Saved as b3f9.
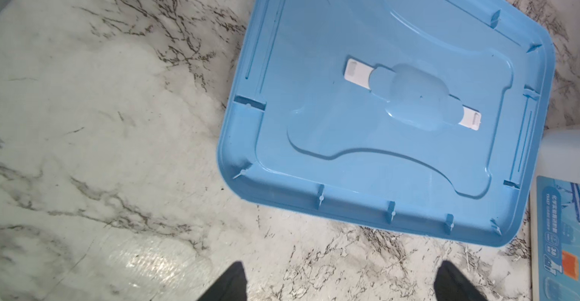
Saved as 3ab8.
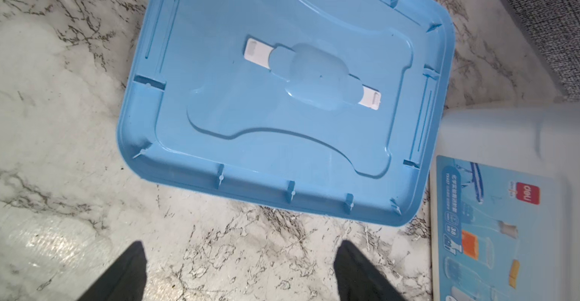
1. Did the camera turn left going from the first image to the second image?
no
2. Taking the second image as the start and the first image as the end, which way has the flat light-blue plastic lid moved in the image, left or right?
right
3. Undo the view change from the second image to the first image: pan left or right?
right
